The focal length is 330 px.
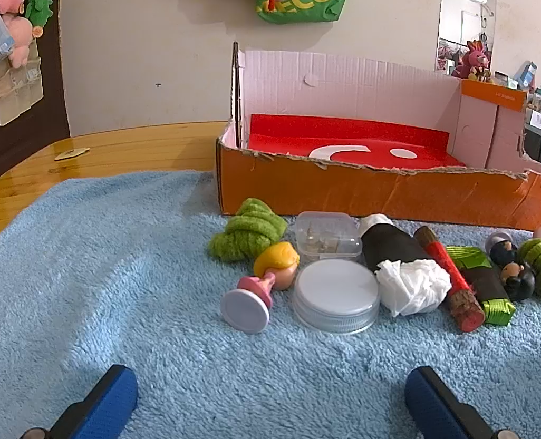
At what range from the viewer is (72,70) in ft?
4.13

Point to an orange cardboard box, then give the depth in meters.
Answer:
(387, 194), 0.188 meters

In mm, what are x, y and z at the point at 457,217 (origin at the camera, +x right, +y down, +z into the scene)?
(133, -6, 205)

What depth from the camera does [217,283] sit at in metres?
0.15

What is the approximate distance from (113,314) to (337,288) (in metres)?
0.10

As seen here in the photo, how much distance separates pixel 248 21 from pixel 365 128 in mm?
1086

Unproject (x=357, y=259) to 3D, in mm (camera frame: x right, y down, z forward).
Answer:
(45, 20, 163)

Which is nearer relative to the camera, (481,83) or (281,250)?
(281,250)

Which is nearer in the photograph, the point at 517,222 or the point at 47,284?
the point at 47,284

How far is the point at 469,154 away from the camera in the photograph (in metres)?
0.33

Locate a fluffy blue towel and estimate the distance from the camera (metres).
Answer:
(260,412), 0.091 metres

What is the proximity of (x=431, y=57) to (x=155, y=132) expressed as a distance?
1258mm

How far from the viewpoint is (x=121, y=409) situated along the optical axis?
81mm

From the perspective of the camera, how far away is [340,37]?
1.17 metres

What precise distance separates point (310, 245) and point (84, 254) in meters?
0.13

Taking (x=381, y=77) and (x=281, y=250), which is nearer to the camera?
(x=281, y=250)

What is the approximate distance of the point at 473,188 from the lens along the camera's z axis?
0.18 metres

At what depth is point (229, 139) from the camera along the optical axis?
8.41 inches

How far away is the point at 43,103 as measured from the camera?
1166 millimetres
